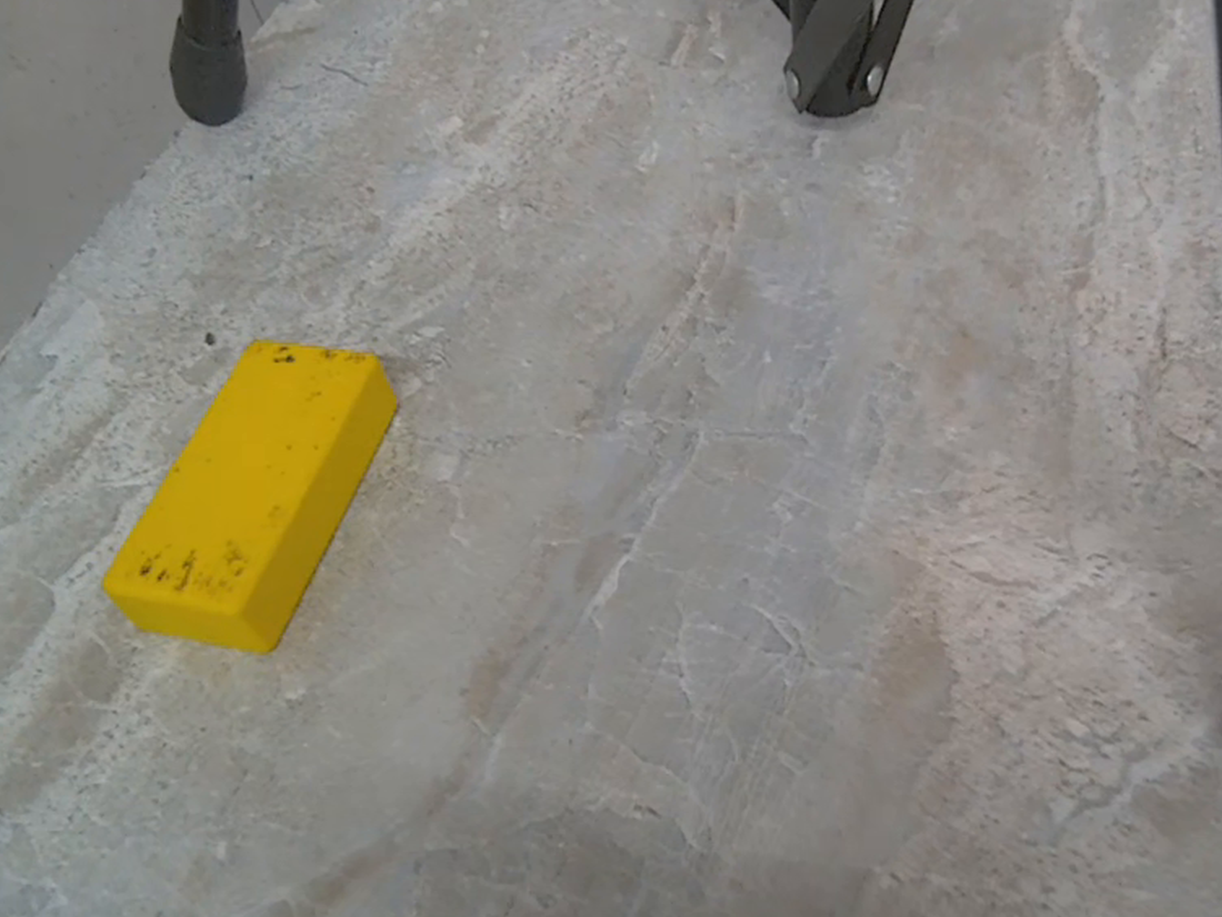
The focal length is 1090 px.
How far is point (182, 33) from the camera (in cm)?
28.1
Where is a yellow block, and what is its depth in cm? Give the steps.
Pixel: (213, 571)
Opposite edges: (178, 637), (326, 349)
Span in pixels = √((326 - 178)² + (637 - 349)²) = 324 px
True span ≈ 6.0 cm
Distance = focal length · true span / span in pixels = 1090 · 6.0 / 324 = 20.2 cm
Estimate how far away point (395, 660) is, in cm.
19.9
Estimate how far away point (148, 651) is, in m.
0.21
